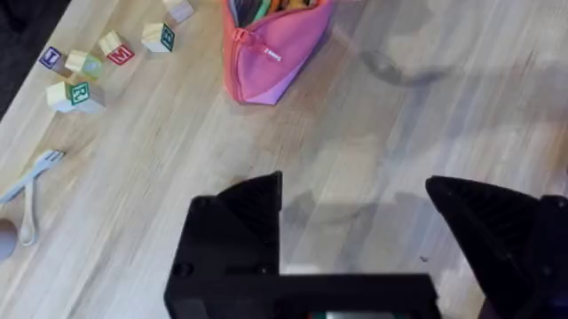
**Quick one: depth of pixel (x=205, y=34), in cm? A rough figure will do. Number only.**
47

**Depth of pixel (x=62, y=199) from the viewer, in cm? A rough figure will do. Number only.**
45

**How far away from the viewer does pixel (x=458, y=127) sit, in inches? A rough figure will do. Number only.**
15

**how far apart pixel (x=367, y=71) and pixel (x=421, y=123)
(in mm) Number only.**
93

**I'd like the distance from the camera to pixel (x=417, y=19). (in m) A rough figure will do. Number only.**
0.41

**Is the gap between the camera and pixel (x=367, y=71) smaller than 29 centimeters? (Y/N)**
N

